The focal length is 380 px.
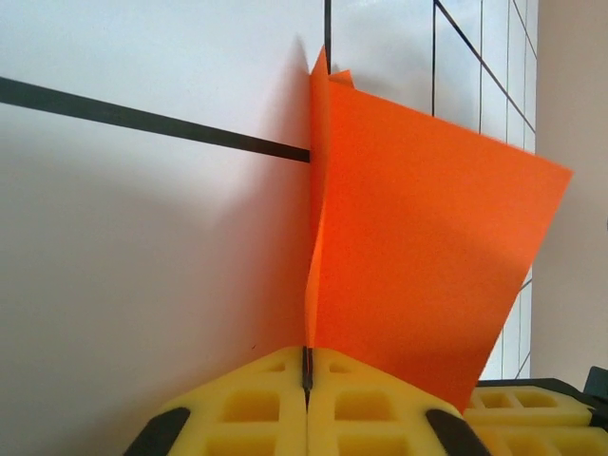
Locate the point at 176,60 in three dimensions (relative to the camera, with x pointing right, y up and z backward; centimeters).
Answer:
(-2.7, 3.7, -8.1)

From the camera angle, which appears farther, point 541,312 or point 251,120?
point 541,312

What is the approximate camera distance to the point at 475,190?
0.314ft

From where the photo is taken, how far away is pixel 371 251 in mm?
102

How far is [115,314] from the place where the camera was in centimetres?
7.2

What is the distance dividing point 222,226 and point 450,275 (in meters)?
0.061

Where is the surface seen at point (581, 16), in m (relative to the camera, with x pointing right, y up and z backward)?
(0.400, 0.306, -0.534)

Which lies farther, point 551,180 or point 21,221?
point 551,180

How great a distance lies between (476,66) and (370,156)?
0.730 ft

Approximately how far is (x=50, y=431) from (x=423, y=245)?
3.48 inches

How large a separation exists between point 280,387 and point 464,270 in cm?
5.7

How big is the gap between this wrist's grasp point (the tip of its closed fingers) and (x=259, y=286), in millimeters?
25

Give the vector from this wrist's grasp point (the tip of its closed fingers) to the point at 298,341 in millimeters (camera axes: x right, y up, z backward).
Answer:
(-2, 0, -23)

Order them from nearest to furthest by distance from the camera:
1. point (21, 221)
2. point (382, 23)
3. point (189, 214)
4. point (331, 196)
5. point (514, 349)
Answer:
point (21, 221), point (189, 214), point (331, 196), point (382, 23), point (514, 349)

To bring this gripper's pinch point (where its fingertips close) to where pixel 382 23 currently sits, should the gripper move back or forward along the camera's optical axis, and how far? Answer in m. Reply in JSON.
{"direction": "forward", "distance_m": 0.061}

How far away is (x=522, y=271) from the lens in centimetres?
9.9

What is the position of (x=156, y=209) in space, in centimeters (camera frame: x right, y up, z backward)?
(-3.1, 0.4, -7.9)

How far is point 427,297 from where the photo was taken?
0.330ft

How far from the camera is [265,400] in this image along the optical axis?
2.86 inches

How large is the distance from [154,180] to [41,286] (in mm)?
28

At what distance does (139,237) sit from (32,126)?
0.086ft

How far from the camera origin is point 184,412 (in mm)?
64

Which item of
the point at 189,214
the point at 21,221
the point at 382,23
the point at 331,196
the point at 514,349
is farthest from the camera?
the point at 514,349

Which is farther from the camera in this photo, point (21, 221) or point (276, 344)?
point (276, 344)

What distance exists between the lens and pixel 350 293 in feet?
0.344

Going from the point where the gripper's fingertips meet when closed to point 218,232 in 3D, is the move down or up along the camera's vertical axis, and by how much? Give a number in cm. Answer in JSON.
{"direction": "up", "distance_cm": 3.4}

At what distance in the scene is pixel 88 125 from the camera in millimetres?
68
